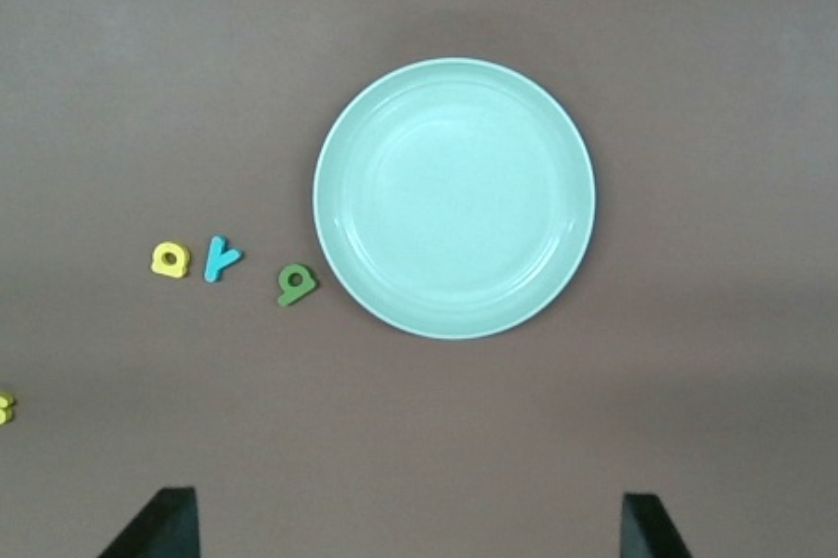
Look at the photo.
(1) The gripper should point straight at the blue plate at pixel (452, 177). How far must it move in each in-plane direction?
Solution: You'd go 0.2 inches to the right and 2.7 inches up.
